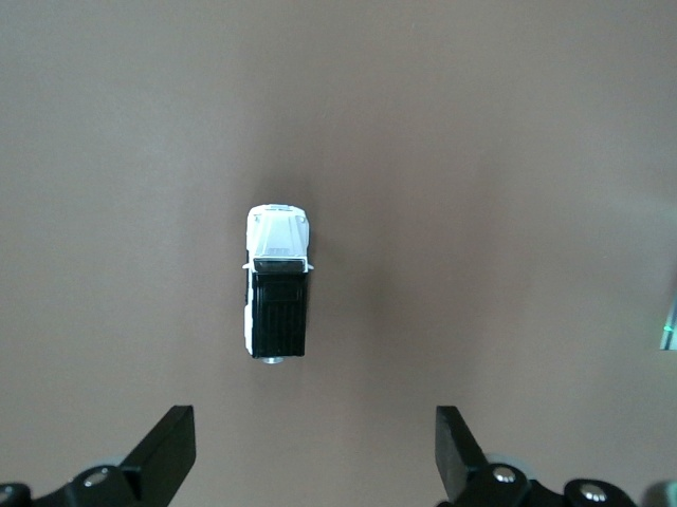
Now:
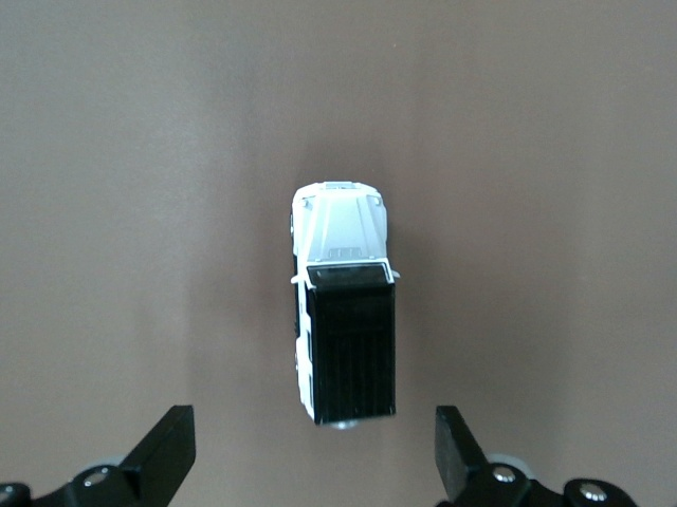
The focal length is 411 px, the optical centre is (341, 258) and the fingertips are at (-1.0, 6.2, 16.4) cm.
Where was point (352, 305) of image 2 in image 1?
[280, 284]
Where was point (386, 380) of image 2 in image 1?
[299, 333]
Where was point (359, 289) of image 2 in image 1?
[285, 275]
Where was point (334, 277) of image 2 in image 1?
[270, 266]
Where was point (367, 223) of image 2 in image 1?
[294, 233]
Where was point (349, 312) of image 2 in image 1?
[278, 288]
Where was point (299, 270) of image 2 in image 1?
[250, 260]
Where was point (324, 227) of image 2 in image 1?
[266, 234]
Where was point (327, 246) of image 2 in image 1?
[267, 246]
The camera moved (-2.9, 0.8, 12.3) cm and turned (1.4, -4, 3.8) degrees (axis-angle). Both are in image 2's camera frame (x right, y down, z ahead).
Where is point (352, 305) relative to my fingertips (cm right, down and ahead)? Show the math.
Same point in image 1: (280, 284)
Lens distortion: small
Without the rotation = (280, 284) rotated by (-1.4, 4, -3.8) degrees = (311, 297)
Disparity in x = 311 − 352 = -41 px
Pixels from centre = 311 − 341 = -30 px
Depth = (focal length × move right − pixels from centre × move ahead) ÷ disparity = (411 × (-2.9) − (-30) × 12.3) ÷ (-41) = (-1191.9 − (-369)) ÷ (-41) = -822.9 ÷ (-41) = 20.1 cm
Right of the camera = (x − centre x) × depth ÷ focal length = (352 − 341) × 20.1 ÷ 411 = 0.5 cm
Down from the camera = (y − centre y) × depth ÷ focal length = (305 − 258) × 20.1 ÷ 411 = 2.3 cm
From the fingertips = (right, down, depth) − fingertips = (0.5, 2.3, 20.1) − (-1.0, 6.2, 16.4) = (1.5, -3.9, 3.7) cm
Would closing now pinch that exact spot? no
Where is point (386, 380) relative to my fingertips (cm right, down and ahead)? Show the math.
Same point in image 1: (299, 333)
Lens distortion: small
Without the rotation = (299, 333) rotated by (-1.4, 4, -3.8) degrees = (333, 345)
Disparity in x = 333 − 386 = -53 px
Pixels from centre = 333 − 341 = -8 px
Depth = (focal length × move right − pixels from centre × move ahead) ÷ disparity = (411 × (-2.9) − (-8) × 12.3) ÷ (-53) = (-1191.9 − (-98.4)) ÷ (-53) = -1093.5 ÷ (-53) = 20.6 cm
Right of the camera = (x − centre x) × depth ÷ focal length = (386 − 341) × 20.6 ÷ 411 = 2.3 cm
Down from the camera = (y − centre y) × depth ÷ focal length = (380 − 258) × 20.6 ÷ 411 = 6.1 cm
From the fingertips = (right, down, depth) − fingertips = (2.3, 6.1, 20.6) − (-1.0, 6.2, 16.4) = (3.3, -0.1, 4.2) cm
Would closing now pinch that exact spot? no
